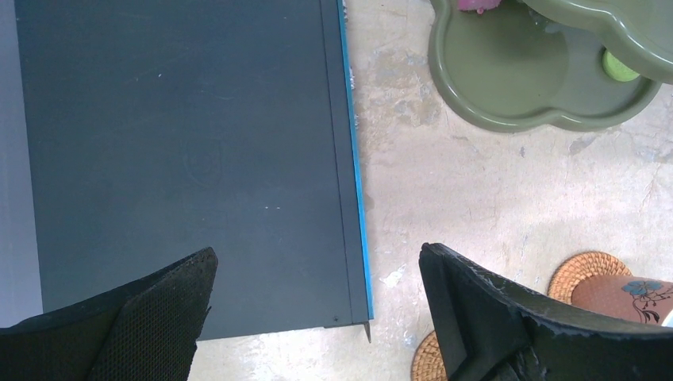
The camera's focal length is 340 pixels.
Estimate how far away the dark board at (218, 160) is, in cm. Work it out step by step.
Physical span ≈ 28.5 cm
Edge pixels: (32, 177), (353, 148)
Span in the image = √((353 - 32)² + (177 - 148)²) = 322 px
Distance = focal length · physical span / span in the image = 340 · 28.5 / 322 = 30.1 cm
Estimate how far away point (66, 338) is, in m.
0.065
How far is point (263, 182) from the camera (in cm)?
30.8
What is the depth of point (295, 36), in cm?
31.0
